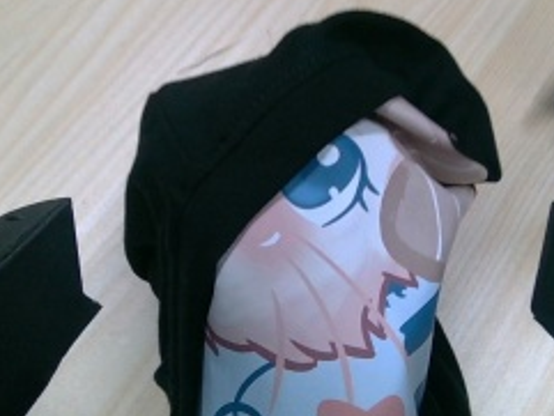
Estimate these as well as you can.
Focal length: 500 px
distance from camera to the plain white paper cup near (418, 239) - not in this picture
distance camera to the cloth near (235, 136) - 4.8 inches
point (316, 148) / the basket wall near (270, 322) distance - no basket wall in view
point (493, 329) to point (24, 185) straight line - 8.0 inches
